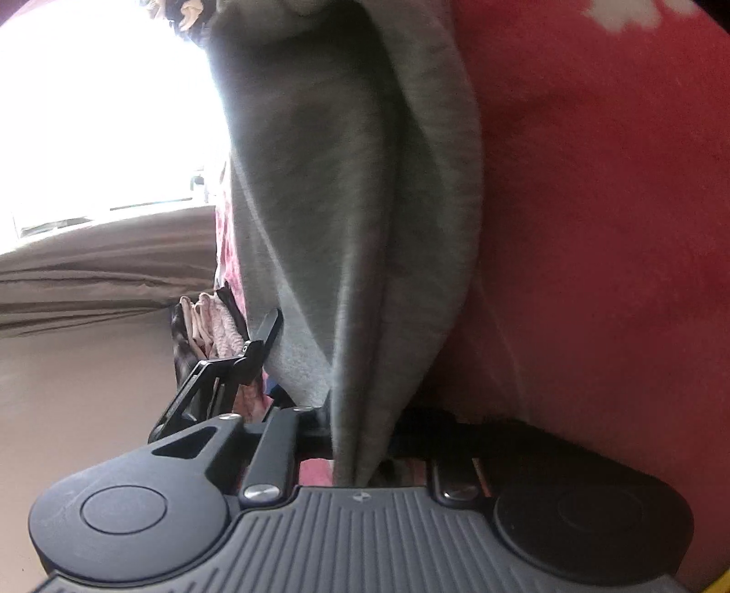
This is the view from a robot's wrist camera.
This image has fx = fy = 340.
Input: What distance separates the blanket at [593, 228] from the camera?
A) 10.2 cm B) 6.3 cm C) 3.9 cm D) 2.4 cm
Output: B
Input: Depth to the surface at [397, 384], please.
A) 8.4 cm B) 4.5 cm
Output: A
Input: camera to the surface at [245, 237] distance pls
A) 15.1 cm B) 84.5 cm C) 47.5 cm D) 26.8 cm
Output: D
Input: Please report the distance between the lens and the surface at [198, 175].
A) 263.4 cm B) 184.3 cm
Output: B
